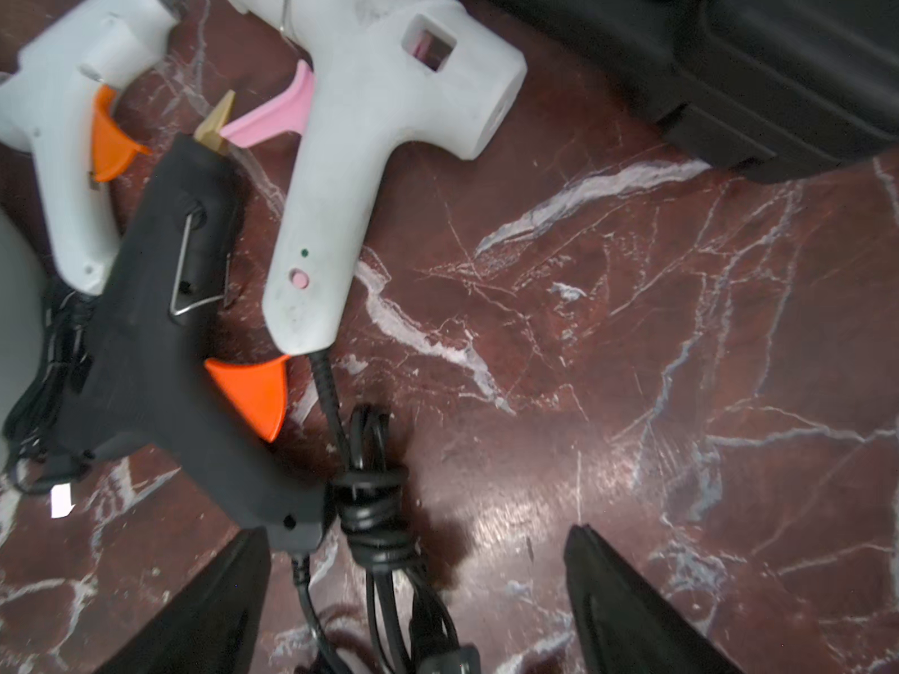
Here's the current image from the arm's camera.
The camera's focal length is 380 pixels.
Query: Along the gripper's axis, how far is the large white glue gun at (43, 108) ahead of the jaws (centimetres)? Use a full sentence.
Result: The large white glue gun at (43, 108) lies ahead of the gripper tips, along the gripper axis, by 13.2 cm.
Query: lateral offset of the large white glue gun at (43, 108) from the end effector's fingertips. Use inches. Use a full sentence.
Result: The lateral move that lines the hand up with the large white glue gun at (43, 108) is 6.7 in to the left.
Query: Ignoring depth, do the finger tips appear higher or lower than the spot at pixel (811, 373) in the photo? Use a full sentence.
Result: In the photo, the finger tips appear lower than the spot at pixel (811, 373).
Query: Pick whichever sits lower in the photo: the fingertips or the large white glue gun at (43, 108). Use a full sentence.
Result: The fingertips are lower in the photo.
